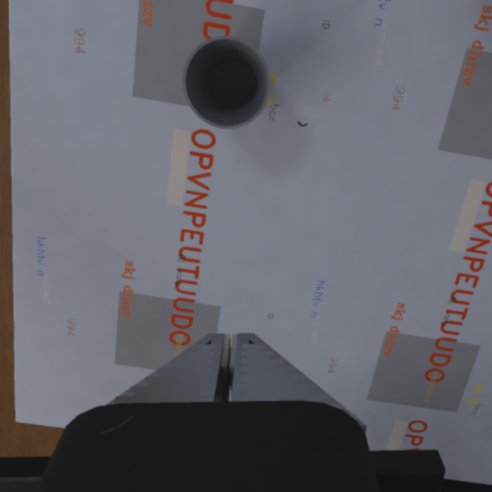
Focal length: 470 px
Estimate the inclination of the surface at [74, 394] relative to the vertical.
around 90 deg

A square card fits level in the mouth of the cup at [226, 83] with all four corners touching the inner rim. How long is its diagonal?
around 2.0 in

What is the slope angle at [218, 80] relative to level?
around 0 deg

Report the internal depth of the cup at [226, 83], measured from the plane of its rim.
around 2.6 in

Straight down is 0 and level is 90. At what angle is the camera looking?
around 20 deg

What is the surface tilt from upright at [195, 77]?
around 7 deg

